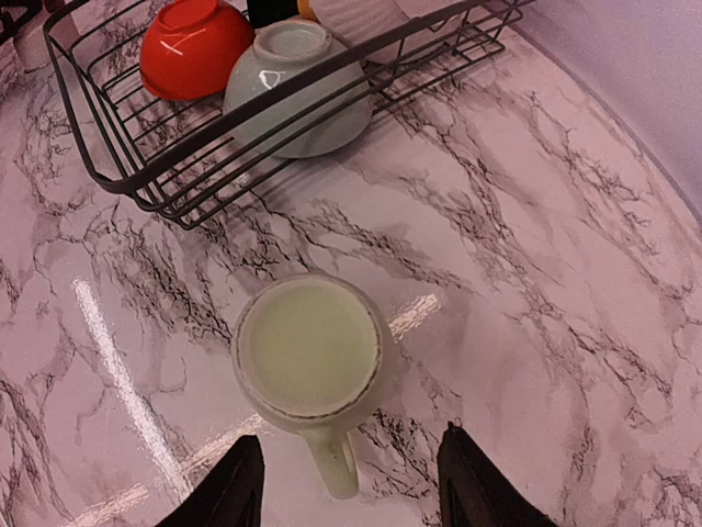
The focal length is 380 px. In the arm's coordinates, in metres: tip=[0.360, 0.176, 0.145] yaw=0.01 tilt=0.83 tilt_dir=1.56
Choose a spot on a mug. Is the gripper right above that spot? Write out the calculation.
Mug: pixel (313, 345)
Going straight down, the gripper lands at: (346, 435)
Gap right in the image: about -0.013 m
Gap up in the image: about 0.034 m
Image right, in the arm's axes = (cos(yaw), sin(yaw)) = (cos(0.01), sin(0.01)) = (1.000, 0.010)
Image up, in the arm's axes = (-sin(yaw), cos(yaw)) = (-0.010, 1.000)
Move = gap right * image right + gap up * image up = -0.013 * (1.000, 0.010) + 0.034 * (-0.010, 1.000) = (-0.013, 0.034) m
Target = tip + move = (0.360, 0.176) + (-0.013, 0.034) = (0.347, 0.210) m
Distance to move = sqrt((-0.013)^2 + 0.034^2) = 0.036 m
Lined up (within 0.02 m)? 0.036 >= 0.02, so no
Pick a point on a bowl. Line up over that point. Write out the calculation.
Bowl: pixel (195, 38)
Going straight down, the gripper lands at: (346, 435)
Gap right in the image: about -0.116 m
Gap up in the image: about 0.271 m
Image right, in the arm's axes = (cos(yaw), sin(yaw)) = (cos(0.01), sin(0.01)) = (1.000, 0.010)
Image up, in the arm's axes = (-sin(yaw), cos(yaw)) = (-0.010, 1.000)
Move = gap right * image right + gap up * image up = -0.116 * (1.000, 0.010) + 0.271 * (-0.010, 1.000) = (-0.119, 0.270) m
Target = tip + move = (0.360, 0.176) + (-0.119, 0.270) = (0.241, 0.446) m
Distance to move = sqrt((-0.119)^2 + 0.270^2) = 0.295 m
Lined up before moving (within 0.02 m)? 0.295 >= 0.02, so no
